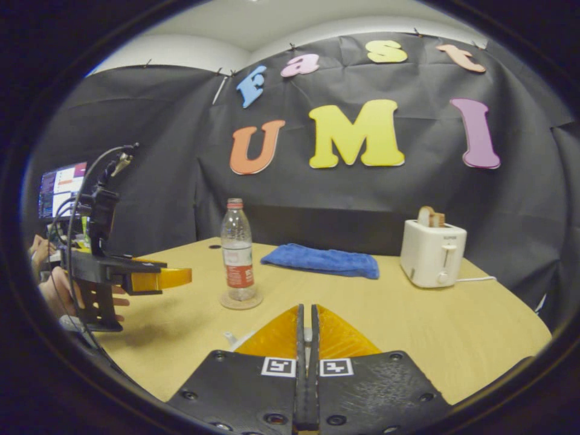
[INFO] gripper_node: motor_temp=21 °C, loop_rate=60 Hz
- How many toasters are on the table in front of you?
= One toaster
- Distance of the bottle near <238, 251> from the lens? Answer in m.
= 0.33
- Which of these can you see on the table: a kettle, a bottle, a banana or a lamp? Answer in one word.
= Bottle
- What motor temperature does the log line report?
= The log line reports a motor temperature of 21 °C.
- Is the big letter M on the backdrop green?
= No, the big letter M on the backdrop is yellow.
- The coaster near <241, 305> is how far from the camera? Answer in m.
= 0.34
